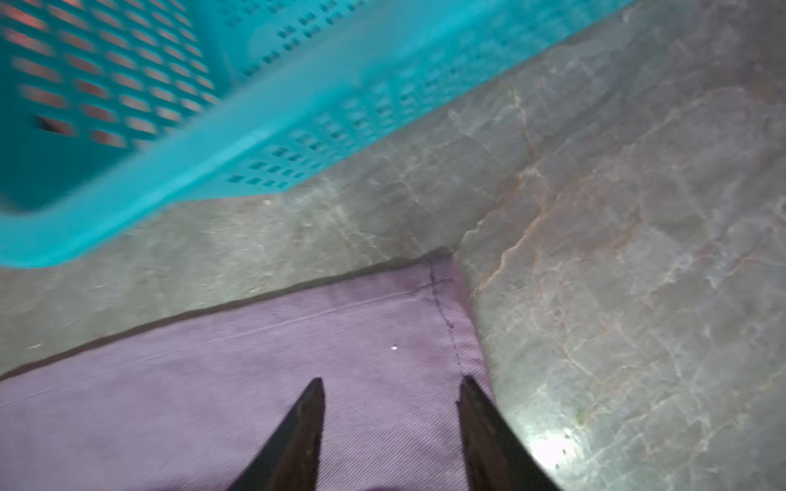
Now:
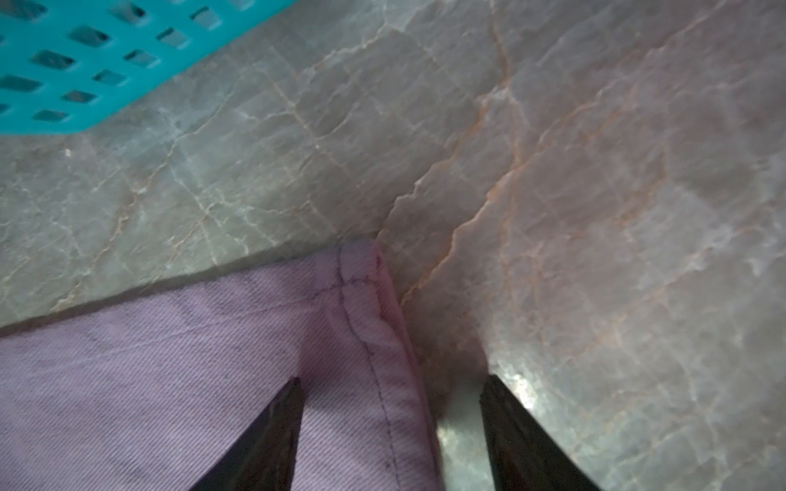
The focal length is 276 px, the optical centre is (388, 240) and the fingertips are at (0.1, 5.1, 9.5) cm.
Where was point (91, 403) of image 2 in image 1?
[265, 357]
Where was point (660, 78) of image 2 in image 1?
[633, 162]
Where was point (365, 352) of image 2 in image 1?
[448, 327]
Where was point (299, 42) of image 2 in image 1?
[408, 142]
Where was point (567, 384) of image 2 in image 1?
[584, 359]
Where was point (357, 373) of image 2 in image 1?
[441, 342]
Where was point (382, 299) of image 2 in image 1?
[460, 292]
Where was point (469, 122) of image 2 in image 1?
[511, 187]
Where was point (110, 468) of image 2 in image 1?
[272, 403]
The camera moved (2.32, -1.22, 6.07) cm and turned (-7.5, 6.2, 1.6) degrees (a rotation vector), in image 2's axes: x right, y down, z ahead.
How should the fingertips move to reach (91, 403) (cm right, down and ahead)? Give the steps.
Match in image 1: (265, 357)
Lens distortion: small
Without the rotation = (265, 357) rotated by (7.5, -6.2, -1.6) degrees = (237, 325)
Parallax in x = 237 - 91 = 146 px
Pixels from centre = 237 - 388 = -151 px
Depth = (focal length × move right - pixels from centre × move ahead) / parallax = (276 × 2.32 - (-151) × 6.07) / 146 = (640.32 - (-916.57)) / 146 = 1556.89 / 146 = 10.7 cm
Right of the camera ≈ -11.5 cm
Down from the camera ≈ 5.9 cm
Offset = (right, down, depth) - fingertips = (-11.5, 5.9, 10.7) - (0.1, 5.1, 9.5) = (-11.6, 0.8, 1.2) cm
Between the fingers? no
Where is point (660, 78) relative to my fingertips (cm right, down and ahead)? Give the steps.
Match in image 1: (633, 162)
Lens distortion: small
Without the rotation = (633, 162) rotated by (7.5, -6.2, -1.6) degrees = (591, 124)
Parallax in x = 591 - 660 = -69 px
Pixels from centre = 591 - 388 = 203 px
Depth = (focal length × move right - pixels from centre × move ahead) / parallax = (276 × 2.32 - 203 × 6.07) / (-69) = (640.32 - 1232.21) / (-69) = -591.89 / (-69) = 8.6 cm
Right of the camera ≈ 8.5 cm
Down from the camera ≈ -4.7 cm
Offset = (right, down, depth) - fingertips = (8.5, -4.7, 8.6) - (0.1, 5.1, 9.5) = (8.4, -9.8, -0.9) cm
Between the fingers? no
